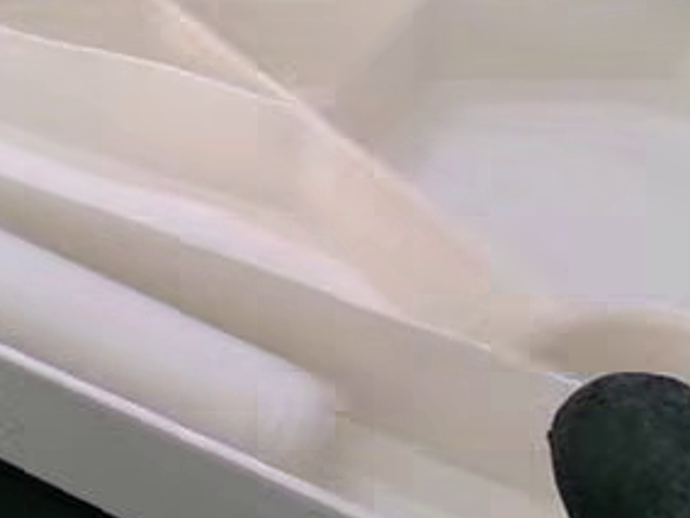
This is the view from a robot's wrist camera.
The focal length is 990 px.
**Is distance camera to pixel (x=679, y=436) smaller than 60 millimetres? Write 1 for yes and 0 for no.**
0

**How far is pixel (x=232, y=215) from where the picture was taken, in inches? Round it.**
9 inches

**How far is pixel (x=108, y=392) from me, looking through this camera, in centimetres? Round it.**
17 centimetres

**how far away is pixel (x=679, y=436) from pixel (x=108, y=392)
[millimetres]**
107 millimetres

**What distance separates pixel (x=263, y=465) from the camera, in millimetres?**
158 millimetres

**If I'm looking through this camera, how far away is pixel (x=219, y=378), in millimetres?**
180 millimetres

